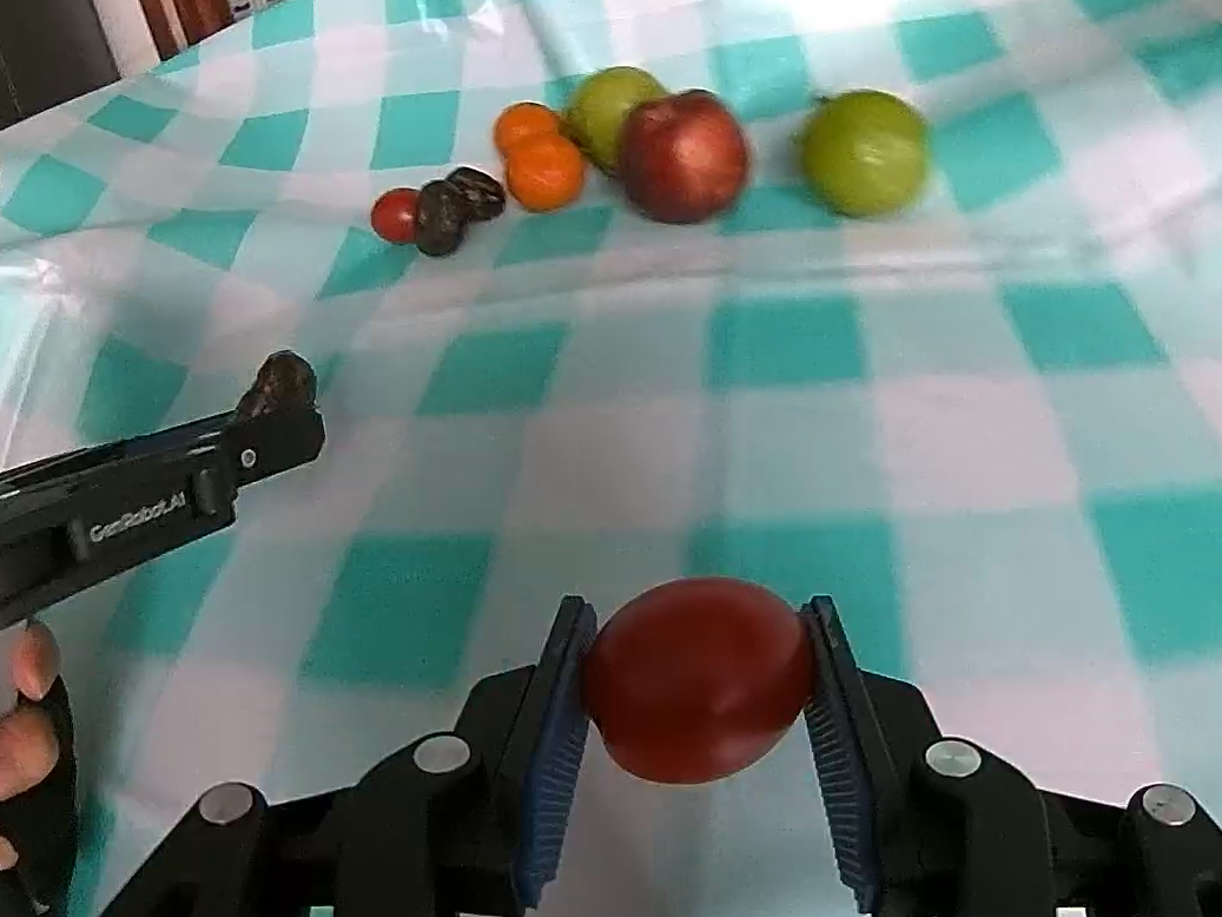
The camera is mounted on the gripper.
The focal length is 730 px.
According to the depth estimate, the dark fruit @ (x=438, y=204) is 35.1 cm from the camera.
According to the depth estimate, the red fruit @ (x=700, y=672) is 10.0 cm from the camera.
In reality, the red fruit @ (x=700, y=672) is 3.5 cm wide.
